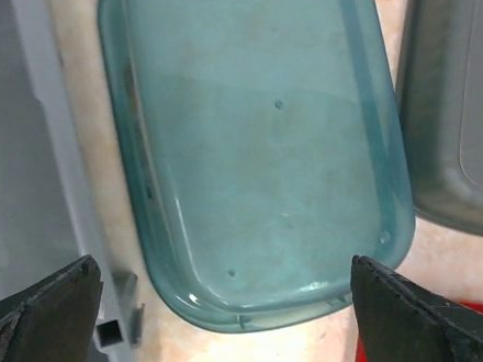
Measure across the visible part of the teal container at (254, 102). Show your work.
Physical size ≈ 27.4 cm
Edges: (122, 153), (394, 104)
Apparent size = √((394 − 122)² + (153 − 104)²) = 276 px
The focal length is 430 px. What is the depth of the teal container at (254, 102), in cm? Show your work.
Depth = focal length × physical size / apparent size = 430 × 27.4 / 276 = 42.7 cm
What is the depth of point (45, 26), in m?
0.22
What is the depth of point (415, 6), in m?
0.42
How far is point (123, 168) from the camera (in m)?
0.39
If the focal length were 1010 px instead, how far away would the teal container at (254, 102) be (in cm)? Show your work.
Depth = focal length × physical size / apparent size = 1010 × 27.4 / 276 = 100.3 cm
